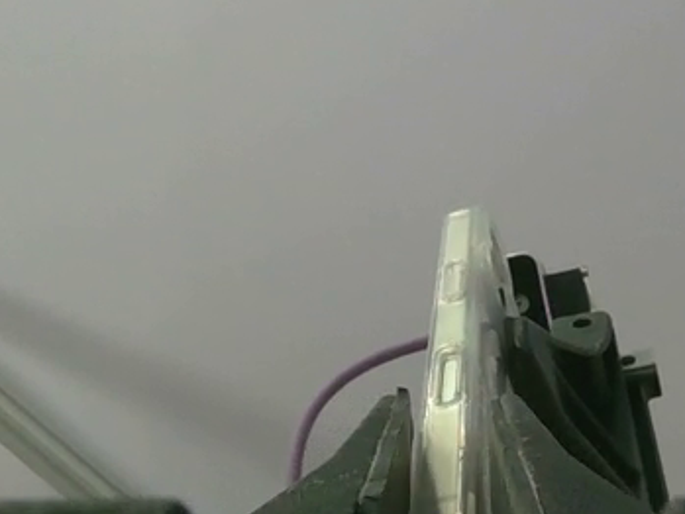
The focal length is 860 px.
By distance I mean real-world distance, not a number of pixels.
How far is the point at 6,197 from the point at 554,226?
49.7 cm

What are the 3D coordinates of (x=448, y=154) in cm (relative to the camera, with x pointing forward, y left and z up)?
(72.6, -9.2, 8.9)

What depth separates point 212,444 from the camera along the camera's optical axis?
0.818m

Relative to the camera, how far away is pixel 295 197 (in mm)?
762

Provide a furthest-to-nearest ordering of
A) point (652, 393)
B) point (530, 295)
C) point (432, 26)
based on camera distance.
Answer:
point (432, 26) > point (530, 295) > point (652, 393)

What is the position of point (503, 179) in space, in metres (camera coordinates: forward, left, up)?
(0.719, -0.139, 0.067)

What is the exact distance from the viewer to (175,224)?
791 mm

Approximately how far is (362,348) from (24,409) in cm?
32.5

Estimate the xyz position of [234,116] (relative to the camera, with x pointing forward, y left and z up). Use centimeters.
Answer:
(76.3, 9.2, 12.4)

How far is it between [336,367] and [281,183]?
0.563 feet

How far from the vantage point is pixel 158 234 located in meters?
0.796

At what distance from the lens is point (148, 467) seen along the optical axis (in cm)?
83.7

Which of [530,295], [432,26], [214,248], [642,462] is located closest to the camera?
[642,462]

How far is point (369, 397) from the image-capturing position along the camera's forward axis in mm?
776

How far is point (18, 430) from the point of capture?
82.8cm

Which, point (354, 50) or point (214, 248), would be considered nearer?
point (354, 50)

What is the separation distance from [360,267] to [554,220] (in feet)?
0.575

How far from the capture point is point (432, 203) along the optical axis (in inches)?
28.98

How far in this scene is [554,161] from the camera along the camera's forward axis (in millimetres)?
707

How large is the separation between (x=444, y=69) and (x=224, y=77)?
0.193 m

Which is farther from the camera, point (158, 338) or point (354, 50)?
point (158, 338)

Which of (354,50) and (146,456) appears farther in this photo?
(146,456)

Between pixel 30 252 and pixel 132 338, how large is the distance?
12.3cm
